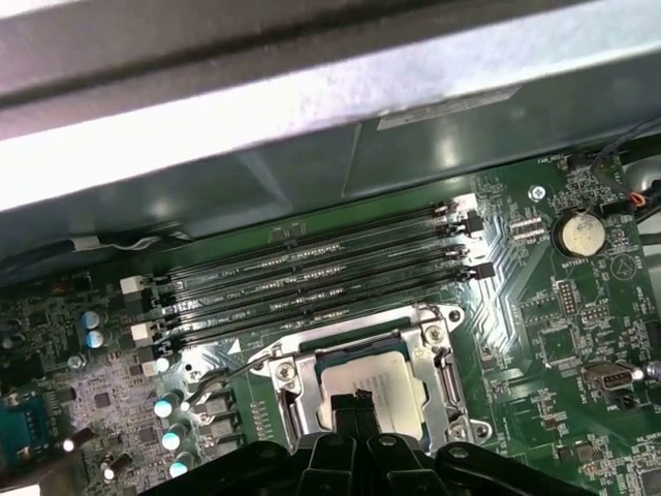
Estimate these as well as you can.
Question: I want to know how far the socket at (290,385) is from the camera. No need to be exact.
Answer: 187 mm.

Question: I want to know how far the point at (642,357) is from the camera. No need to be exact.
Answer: 192 mm.

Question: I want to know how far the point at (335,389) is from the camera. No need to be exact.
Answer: 182 mm.

